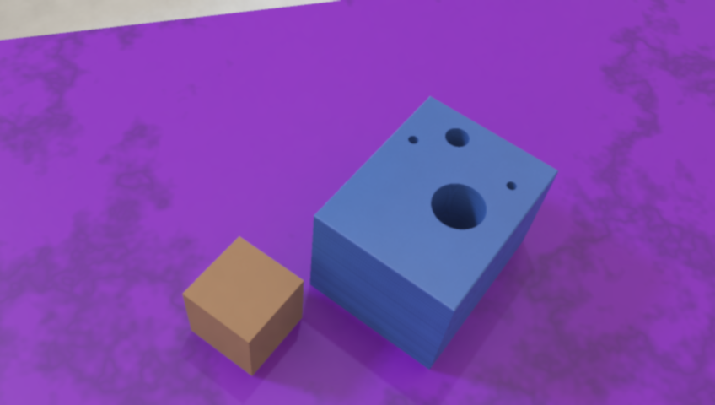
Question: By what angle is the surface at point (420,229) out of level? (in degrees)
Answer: 0

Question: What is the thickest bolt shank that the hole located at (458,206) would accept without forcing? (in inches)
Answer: 1

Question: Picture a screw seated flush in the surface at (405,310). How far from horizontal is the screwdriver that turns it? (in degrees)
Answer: 0

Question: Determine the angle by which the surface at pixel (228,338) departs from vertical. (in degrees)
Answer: 0

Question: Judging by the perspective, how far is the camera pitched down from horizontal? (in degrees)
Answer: 55

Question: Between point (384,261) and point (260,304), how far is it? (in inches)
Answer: 2

